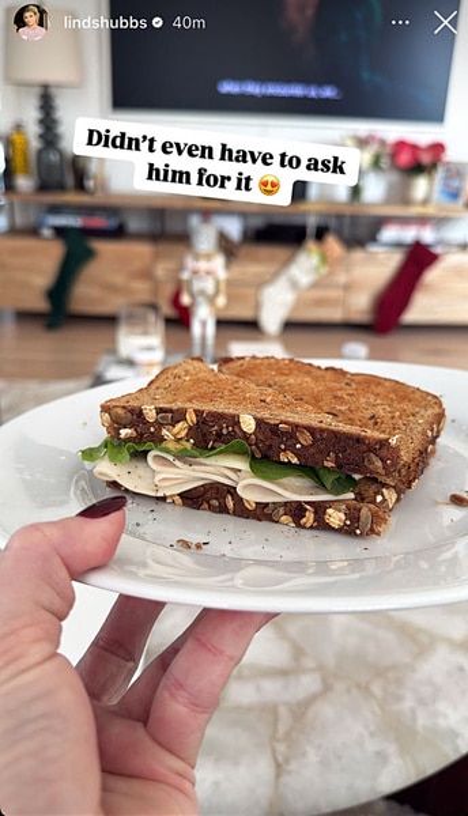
greater camera distance (the red stocking at pixel (402, 287), the surface at (442, 495)): The red stocking at pixel (402, 287)
the christmas stocking at pixel (67, 275) z distance from camera: 14.8 feet
the christmas stocking at pixel (67, 275)–the red stocking at pixel (402, 287) distance: 4.4 feet
farther from viewpoint the surface at (298, 522) vs the surface at (99, 301): The surface at (99, 301)
viewer distance to the surface at (251, 221): 16.1 feet
est. distance the surface at (251, 221) to the surface at (298, 522): 11.7 feet
